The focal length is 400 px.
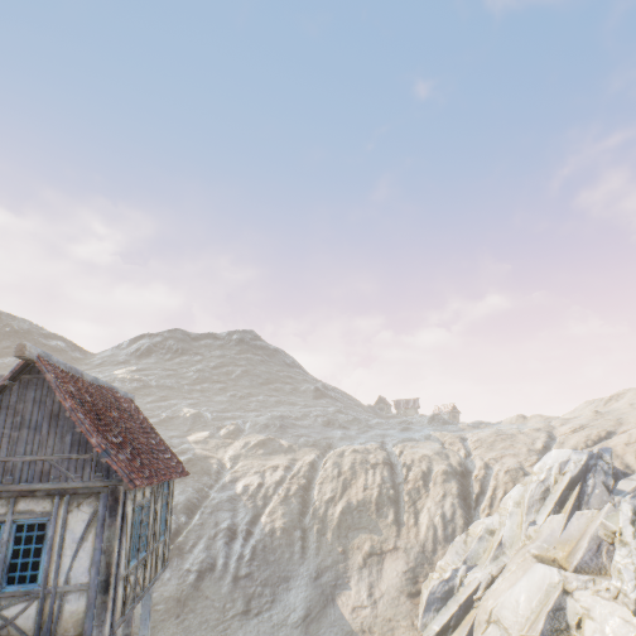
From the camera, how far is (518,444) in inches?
1865

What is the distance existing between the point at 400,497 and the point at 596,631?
75.0 ft

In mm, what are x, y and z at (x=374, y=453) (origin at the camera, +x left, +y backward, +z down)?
(-7108, -49431, 17147)

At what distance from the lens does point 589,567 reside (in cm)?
2065

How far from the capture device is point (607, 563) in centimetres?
2029

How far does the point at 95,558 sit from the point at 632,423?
54.8 metres

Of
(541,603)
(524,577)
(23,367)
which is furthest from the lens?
(524,577)

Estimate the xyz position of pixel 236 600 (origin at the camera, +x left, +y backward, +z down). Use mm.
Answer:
(5704, -27993, 20102)

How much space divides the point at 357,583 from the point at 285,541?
730cm

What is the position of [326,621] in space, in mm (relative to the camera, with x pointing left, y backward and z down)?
(-594, -25909, 20221)

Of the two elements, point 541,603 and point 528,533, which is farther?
point 528,533

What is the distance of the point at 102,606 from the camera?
8.35m

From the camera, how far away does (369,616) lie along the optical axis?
85.6 feet

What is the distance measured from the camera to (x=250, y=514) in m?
37.7

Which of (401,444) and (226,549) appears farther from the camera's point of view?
(401,444)

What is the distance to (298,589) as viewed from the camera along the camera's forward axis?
1140 inches

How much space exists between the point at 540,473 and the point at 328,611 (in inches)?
717

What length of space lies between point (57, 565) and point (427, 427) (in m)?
72.4

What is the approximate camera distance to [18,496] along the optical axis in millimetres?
8757

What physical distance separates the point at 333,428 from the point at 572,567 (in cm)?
4969

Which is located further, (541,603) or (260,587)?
(260,587)

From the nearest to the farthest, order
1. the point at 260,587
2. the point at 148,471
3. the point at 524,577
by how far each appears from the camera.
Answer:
the point at 148,471 < the point at 524,577 < the point at 260,587

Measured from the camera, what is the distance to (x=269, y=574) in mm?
30476
